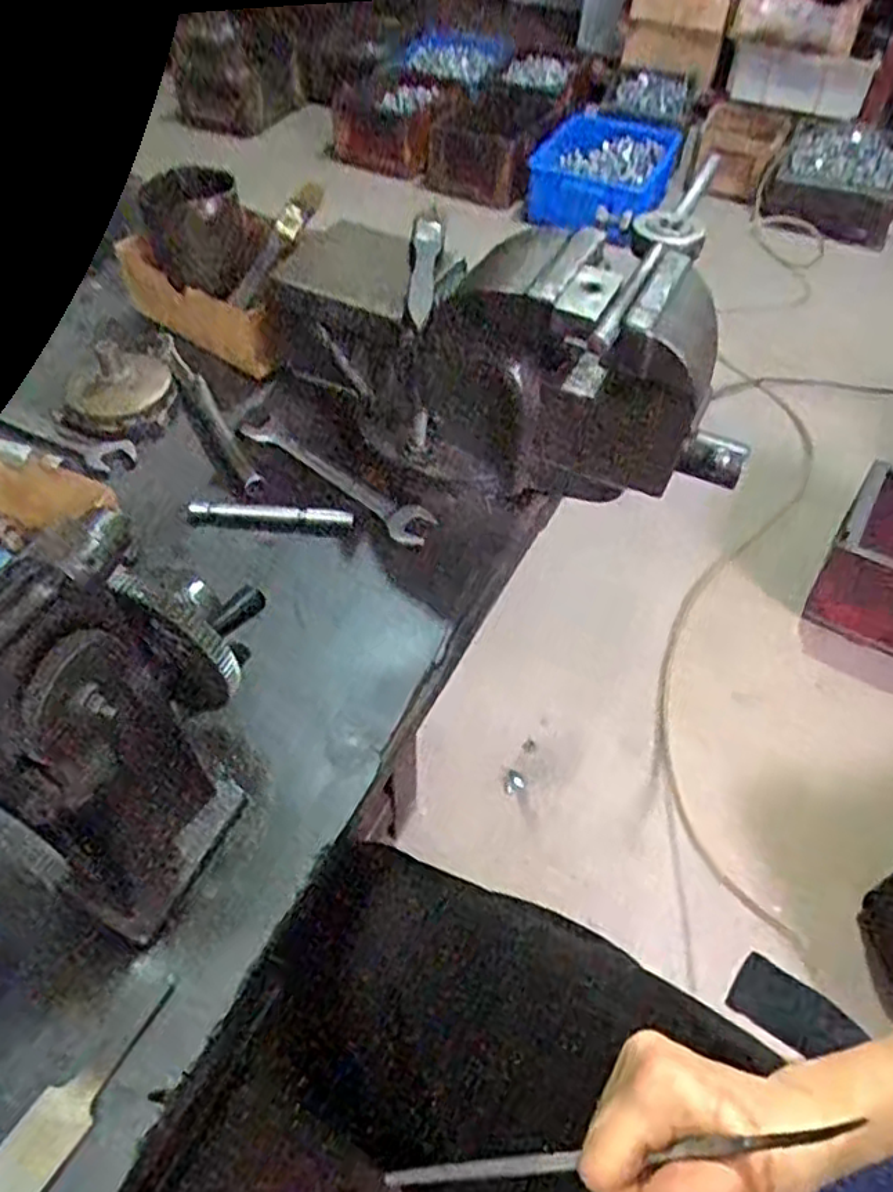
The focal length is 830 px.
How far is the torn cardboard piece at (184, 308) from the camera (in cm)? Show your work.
Edge pixels: (116, 259), (274, 351)
Actual size across the view ≈ 14.3 cm
Apparent size = √((274 − 116)² + (351 − 259)²) = 183 px
Depth = focal length × actual size / apparent size = 830 × 14.3 / 183 = 64.9 cm
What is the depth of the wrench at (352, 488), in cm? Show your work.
Edge pixels: (240, 427), (424, 535)
Actual size across the view ≈ 14.8 cm
Apparent size = √((424 − 240)² + (535 − 427)²) = 213 px
Depth = focal length × actual size / apparent size = 830 × 14.8 / 213 = 57.7 cm
